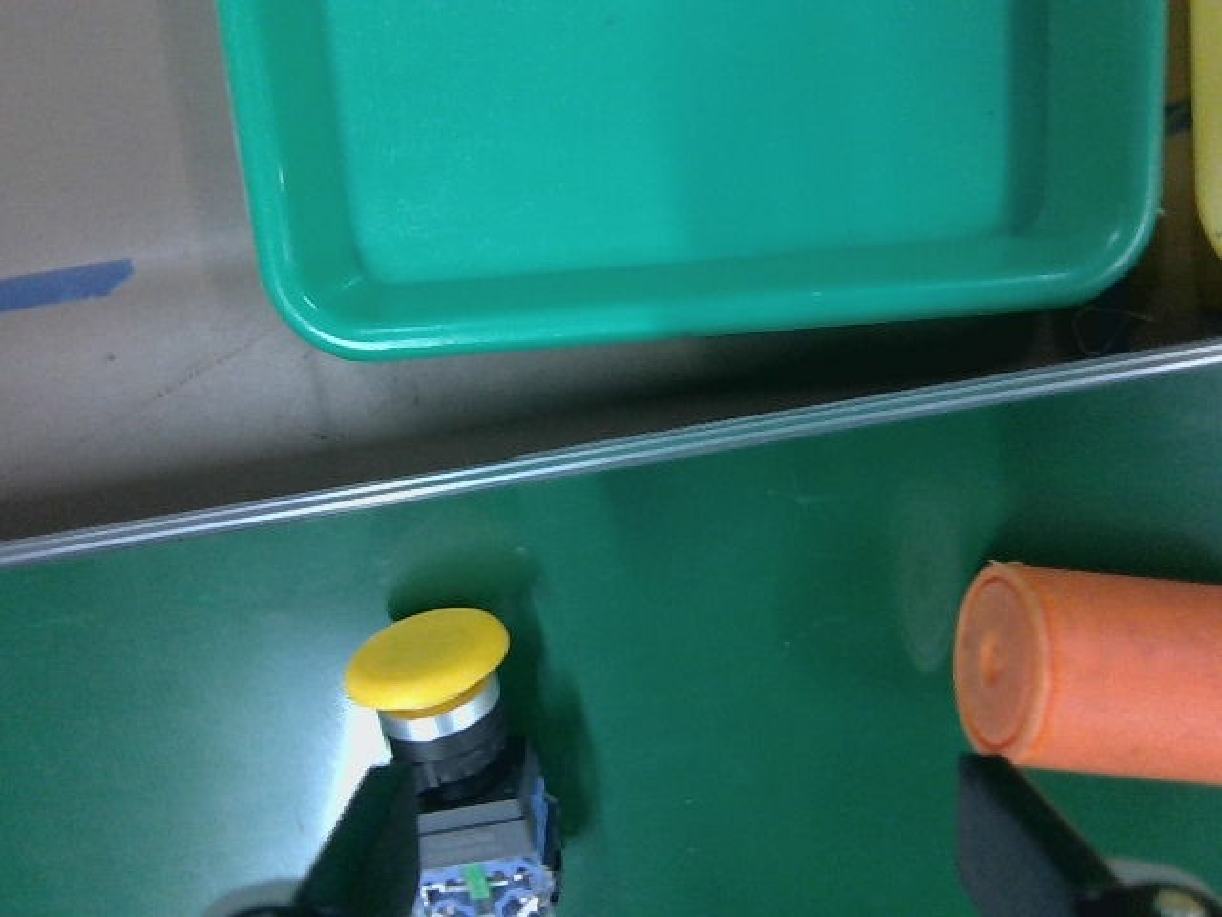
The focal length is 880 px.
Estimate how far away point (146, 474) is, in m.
0.287
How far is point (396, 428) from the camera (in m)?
0.284
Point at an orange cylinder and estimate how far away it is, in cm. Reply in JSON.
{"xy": [1089, 673], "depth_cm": 19.3}
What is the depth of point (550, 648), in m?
0.227
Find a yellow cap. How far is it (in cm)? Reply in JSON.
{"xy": [422, 663], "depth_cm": 20.8}
